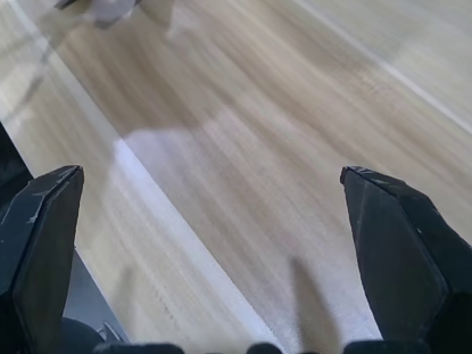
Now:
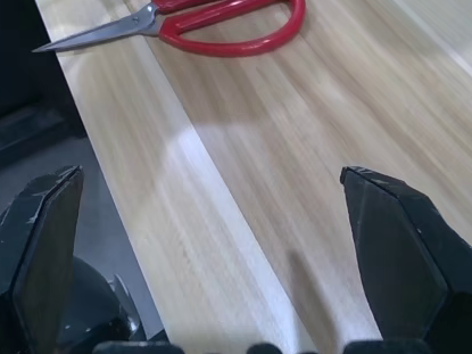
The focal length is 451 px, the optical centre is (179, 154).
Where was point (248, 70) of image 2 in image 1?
[196, 112]
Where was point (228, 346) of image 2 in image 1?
out of view
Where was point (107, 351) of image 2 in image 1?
on the gripper
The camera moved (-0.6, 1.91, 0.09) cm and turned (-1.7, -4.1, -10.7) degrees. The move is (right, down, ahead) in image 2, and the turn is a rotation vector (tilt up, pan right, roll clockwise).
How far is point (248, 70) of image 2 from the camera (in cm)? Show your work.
In image 1: (196, 112)
Lens distortion: small
Without the rotation = (196, 112) rotated by (1.7, 4.1, 10.7) degrees = (237, 105)
Shift in y = 105 − 70 = 35 px
Pixels from centre = 105 − 154 = -49 px
Depth = (focal length × move down − pixels from centre × move ahead) ÷ shift = (451 × 1.91 − (-49) × 0.09) ÷ 35 = (861.41 − (-4.41)) ÷ 35 = 865.82 ÷ 35 = 24.7 cm
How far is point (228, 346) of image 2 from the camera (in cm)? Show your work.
In image 1: out of view, so can't triangulate
Depth ≈ 17.9 cm
